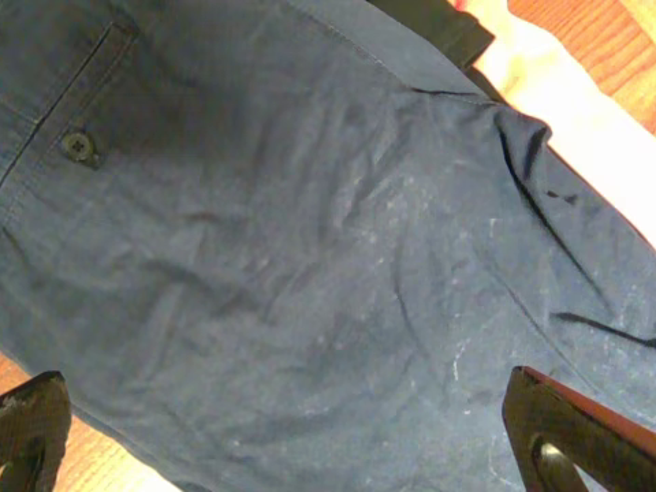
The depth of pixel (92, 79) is 0.229 m.
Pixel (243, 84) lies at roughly 0.247 m from the camera.
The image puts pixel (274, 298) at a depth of 0.249 m.
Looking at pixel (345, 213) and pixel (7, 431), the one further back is pixel (345, 213).
